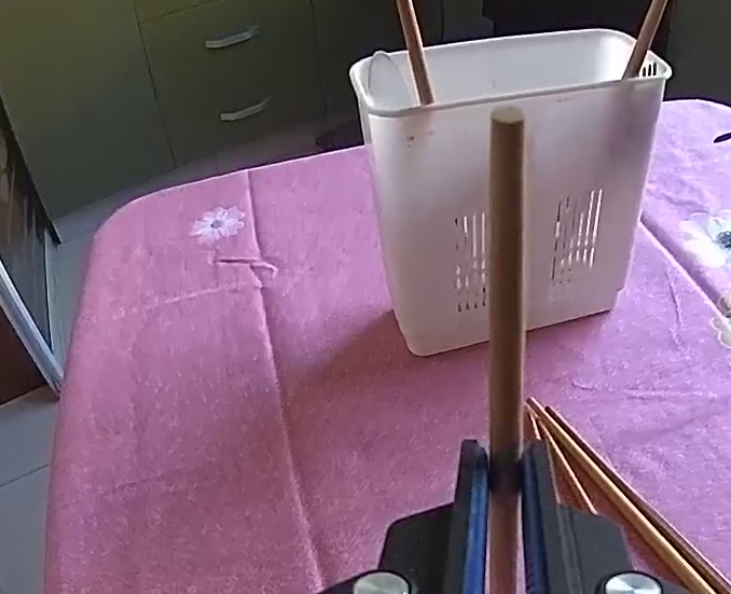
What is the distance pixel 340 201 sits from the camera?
1.642 feet

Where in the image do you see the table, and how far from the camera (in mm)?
[206,457], 344 mm

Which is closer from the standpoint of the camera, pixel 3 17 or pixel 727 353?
pixel 727 353

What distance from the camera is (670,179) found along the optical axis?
0.473 m

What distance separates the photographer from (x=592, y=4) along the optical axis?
122.1cm

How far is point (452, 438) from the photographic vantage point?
0.332m

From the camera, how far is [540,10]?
1.387m

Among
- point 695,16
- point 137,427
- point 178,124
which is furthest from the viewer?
point 178,124

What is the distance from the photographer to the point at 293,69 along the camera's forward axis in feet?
5.932

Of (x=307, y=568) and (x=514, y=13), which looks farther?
(x=514, y=13)

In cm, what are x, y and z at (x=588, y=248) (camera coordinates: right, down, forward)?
(11.8, -2.6, 33.8)

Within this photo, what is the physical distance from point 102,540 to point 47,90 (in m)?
1.555

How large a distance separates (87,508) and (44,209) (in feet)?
5.408

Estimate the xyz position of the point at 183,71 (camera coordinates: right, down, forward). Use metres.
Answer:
(-0.508, -0.595, 1.676)

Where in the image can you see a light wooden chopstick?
(505, 263)

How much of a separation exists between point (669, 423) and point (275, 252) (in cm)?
28.3

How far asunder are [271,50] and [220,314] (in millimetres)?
1496

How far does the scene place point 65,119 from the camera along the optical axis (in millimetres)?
1607

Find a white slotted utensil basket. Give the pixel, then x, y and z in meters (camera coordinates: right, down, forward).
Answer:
(431,196), at (0.029, -0.045, 0.295)

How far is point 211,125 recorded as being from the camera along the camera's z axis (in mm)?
1813
